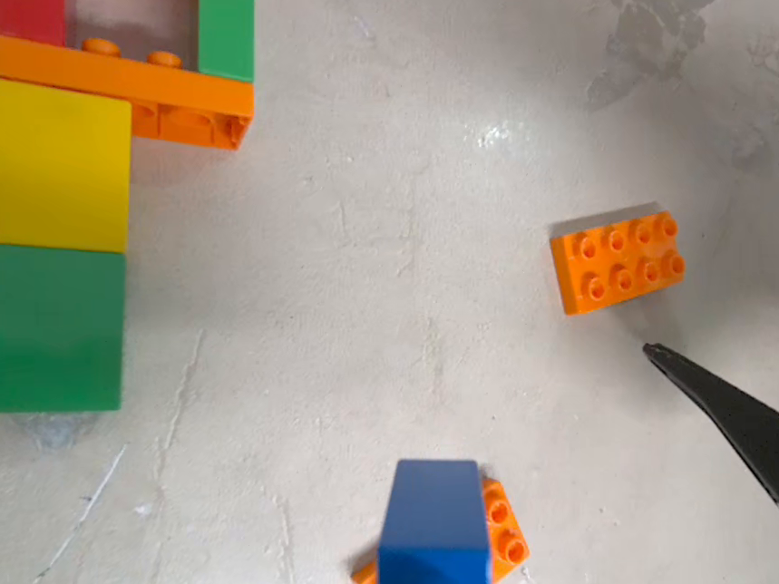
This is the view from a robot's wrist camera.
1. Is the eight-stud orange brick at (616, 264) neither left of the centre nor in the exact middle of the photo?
yes
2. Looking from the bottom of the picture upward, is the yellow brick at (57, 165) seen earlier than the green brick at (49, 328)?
no
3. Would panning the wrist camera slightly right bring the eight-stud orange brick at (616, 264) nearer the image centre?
yes
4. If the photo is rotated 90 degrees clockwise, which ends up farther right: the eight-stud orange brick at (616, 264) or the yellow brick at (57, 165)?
the yellow brick
